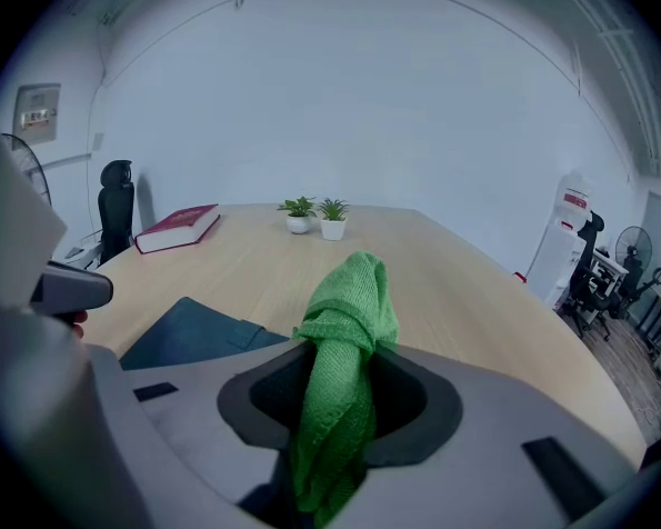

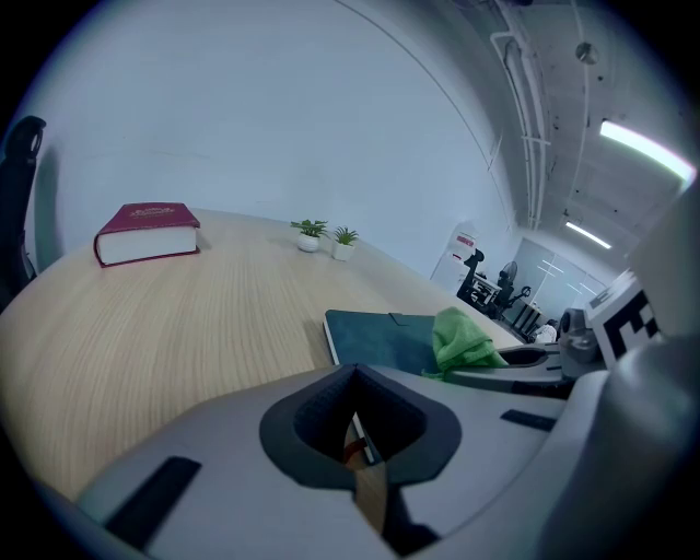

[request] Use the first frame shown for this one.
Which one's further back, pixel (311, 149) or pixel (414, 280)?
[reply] pixel (311, 149)
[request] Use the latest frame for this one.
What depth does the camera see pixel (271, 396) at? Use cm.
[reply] 6.5
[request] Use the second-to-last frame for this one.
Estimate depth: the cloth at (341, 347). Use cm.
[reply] 7.7
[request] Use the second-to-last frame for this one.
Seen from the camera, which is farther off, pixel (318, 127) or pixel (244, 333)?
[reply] pixel (318, 127)
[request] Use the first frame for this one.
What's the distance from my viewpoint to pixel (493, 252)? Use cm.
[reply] 83.6
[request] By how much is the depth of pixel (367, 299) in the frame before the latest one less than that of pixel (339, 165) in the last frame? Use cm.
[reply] 67.7
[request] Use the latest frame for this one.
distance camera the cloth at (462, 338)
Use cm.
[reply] 13.4
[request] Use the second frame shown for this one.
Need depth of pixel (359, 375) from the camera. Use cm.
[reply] 9.7
